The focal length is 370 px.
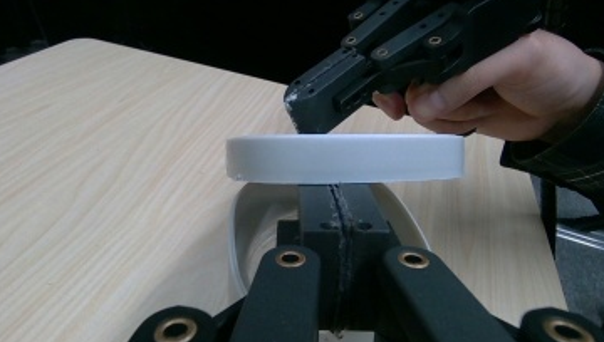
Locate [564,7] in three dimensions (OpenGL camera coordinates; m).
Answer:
(0.146, 0.091, -0.206)

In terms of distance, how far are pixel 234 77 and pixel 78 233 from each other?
274mm

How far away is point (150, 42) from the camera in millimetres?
1320

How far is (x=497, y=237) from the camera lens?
0.960 ft

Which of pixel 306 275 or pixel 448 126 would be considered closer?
pixel 306 275

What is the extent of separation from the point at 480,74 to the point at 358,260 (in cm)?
14.3

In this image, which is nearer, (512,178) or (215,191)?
(215,191)

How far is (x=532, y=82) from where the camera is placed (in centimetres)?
19.4

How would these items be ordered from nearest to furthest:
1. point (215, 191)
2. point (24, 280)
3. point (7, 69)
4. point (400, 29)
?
point (400, 29), point (24, 280), point (215, 191), point (7, 69)

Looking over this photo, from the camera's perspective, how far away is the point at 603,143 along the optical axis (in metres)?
0.22

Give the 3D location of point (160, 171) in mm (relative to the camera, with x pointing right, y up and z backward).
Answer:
(-120, -1, -307)

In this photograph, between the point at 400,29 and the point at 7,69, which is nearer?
the point at 400,29

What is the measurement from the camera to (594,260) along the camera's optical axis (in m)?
1.15

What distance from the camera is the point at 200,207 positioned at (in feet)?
0.92

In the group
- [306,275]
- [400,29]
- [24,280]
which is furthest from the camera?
[24,280]

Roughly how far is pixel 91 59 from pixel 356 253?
49.6cm

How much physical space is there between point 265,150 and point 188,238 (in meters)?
0.19

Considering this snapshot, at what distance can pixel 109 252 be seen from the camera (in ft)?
0.79

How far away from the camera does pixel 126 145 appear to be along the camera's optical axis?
0.33 metres

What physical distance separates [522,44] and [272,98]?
28.7 cm

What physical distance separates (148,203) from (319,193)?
0.22 meters

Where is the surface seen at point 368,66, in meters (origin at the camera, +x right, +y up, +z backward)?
(0.030, 0.047, -0.166)

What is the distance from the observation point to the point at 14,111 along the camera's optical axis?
35.2 centimetres
